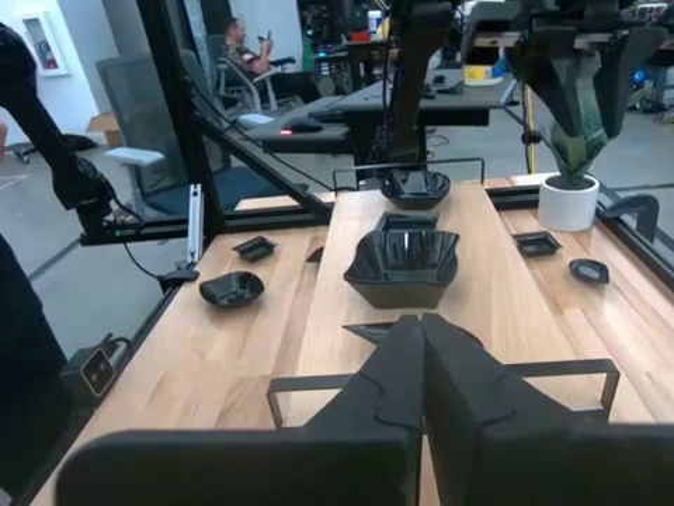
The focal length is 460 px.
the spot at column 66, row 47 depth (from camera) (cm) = 483
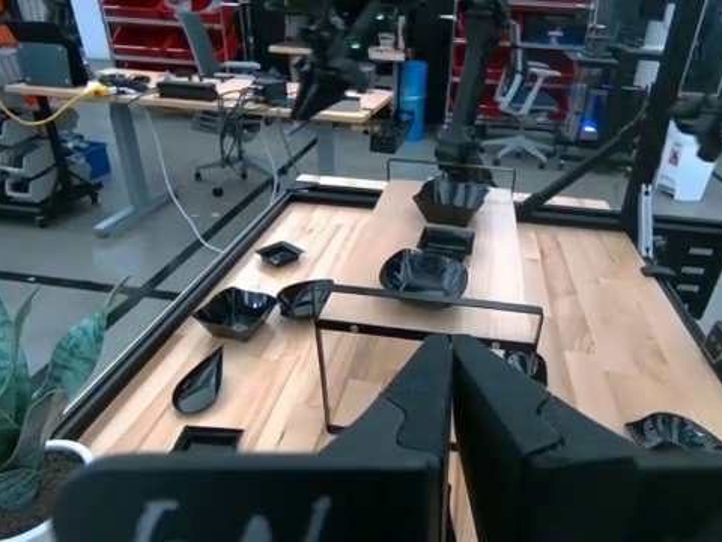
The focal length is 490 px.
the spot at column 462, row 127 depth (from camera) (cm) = 87
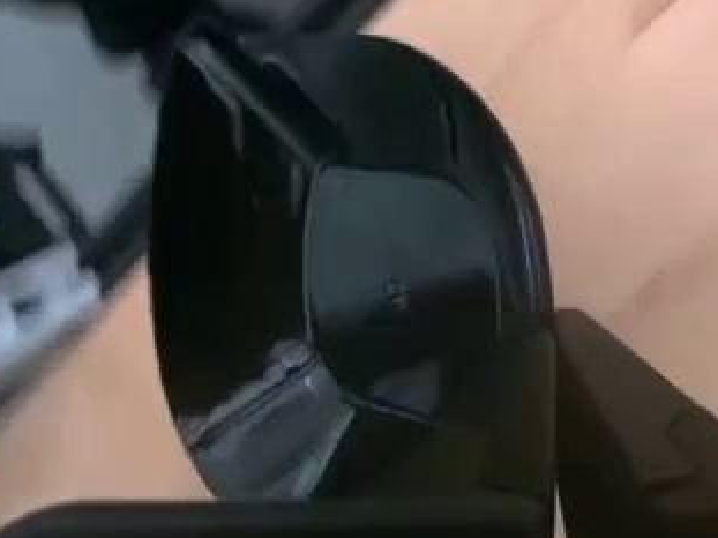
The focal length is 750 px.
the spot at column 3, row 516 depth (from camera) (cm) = 25
